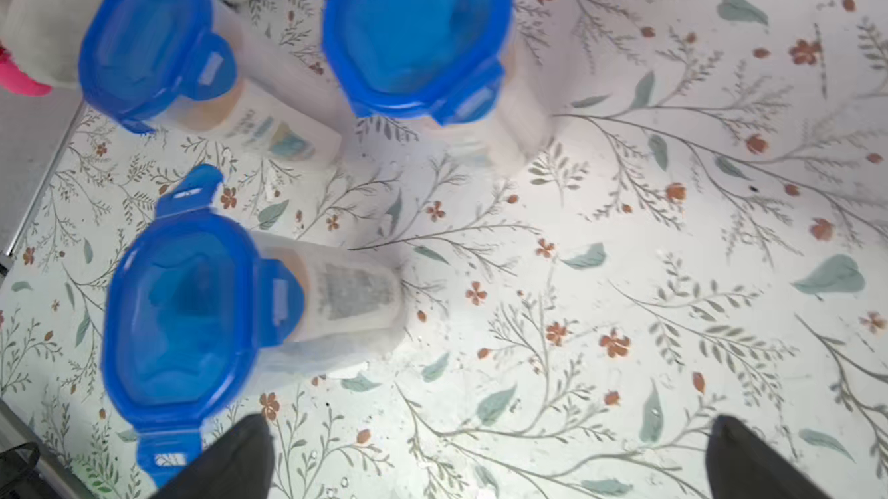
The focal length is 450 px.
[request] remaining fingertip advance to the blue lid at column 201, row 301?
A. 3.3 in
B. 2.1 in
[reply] A
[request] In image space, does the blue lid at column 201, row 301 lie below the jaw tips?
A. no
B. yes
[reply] A
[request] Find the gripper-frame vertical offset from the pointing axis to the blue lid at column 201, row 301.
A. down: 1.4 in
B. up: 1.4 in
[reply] A
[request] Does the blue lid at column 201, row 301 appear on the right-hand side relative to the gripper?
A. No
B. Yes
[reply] A
